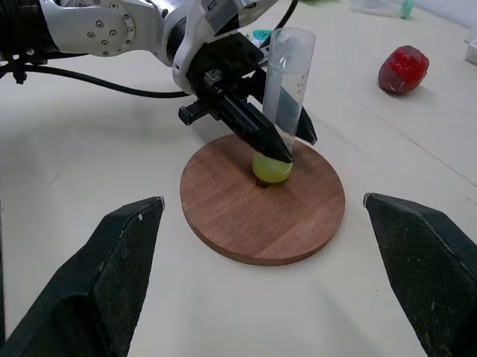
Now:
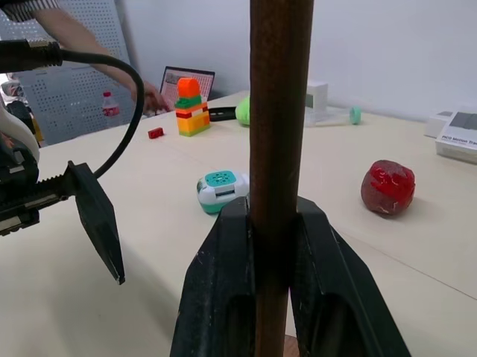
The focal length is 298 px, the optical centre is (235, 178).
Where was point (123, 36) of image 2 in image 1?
out of view
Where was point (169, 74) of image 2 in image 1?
out of view
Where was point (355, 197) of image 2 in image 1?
[373, 78]
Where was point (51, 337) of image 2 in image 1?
[134, 114]
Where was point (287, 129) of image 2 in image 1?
moved
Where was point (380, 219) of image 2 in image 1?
[386, 96]
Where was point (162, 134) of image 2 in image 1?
out of view
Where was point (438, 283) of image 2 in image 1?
[407, 140]
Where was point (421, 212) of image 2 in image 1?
[422, 98]
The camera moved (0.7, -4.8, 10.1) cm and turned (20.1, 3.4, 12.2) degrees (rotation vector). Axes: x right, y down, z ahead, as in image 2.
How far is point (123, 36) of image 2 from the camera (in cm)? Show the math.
Match in image 1: out of view, so can't triangulate
Estimated depth ≈ 130.8 cm
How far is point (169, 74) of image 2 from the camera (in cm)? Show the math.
Match in image 1: out of view, so can't triangulate
Estimated depth ≈ 111.5 cm
